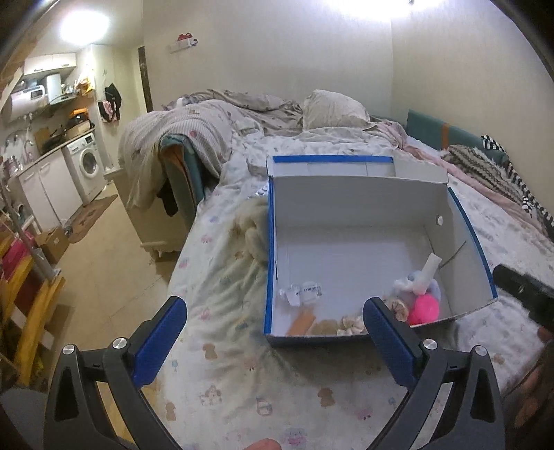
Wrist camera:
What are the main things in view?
Bed, open box with small items, washing machine, cabinets, blankets, gripper fingers
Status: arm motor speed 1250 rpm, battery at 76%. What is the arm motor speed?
1250 rpm
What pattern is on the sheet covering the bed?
Small scattered printed figures on a pale background
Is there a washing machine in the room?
Yes, there is a white front-loading washing machine on the left.
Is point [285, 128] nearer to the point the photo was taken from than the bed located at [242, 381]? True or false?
False.
